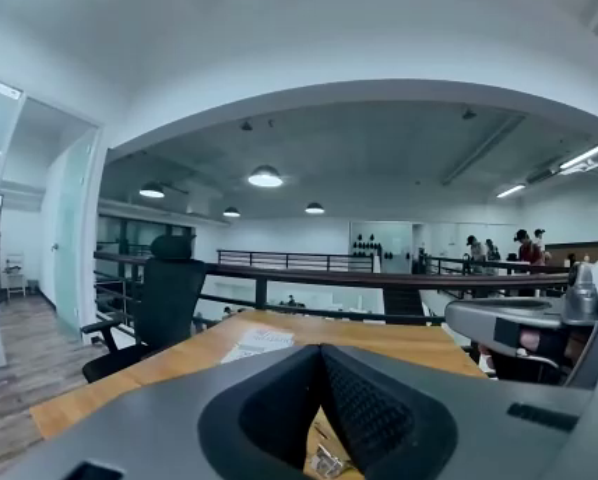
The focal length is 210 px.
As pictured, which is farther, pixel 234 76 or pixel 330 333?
pixel 234 76

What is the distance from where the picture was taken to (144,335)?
1.241 metres

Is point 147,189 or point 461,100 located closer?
point 461,100

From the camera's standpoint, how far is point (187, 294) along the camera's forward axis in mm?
1200

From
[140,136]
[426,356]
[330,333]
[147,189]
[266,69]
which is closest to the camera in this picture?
[426,356]

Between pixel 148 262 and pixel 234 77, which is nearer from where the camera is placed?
pixel 148 262

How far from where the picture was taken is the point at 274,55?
1.422 metres

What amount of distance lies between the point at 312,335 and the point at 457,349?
0.607 metres

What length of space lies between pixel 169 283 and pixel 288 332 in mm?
861

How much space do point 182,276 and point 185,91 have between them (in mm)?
1749

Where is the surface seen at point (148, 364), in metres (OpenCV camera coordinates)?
(-0.455, 0.365, 0.517)

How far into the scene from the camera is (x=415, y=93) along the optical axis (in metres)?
1.216

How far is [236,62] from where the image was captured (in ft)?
5.040

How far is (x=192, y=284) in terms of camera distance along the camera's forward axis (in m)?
1.214

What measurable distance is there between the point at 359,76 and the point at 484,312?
5.324 ft

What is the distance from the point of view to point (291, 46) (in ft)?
4.540

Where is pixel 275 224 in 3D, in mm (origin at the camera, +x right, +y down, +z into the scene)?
(-798, -531, 7287)

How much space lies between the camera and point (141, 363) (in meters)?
0.515

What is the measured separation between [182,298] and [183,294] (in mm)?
27

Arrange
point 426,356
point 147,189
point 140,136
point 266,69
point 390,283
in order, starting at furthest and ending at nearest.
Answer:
point 147,189
point 140,136
point 266,69
point 390,283
point 426,356

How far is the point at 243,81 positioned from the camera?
148.2 cm

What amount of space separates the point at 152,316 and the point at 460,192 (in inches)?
284.37

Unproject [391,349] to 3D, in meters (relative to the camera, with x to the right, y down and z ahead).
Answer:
(0.344, 0.416, 0.699)
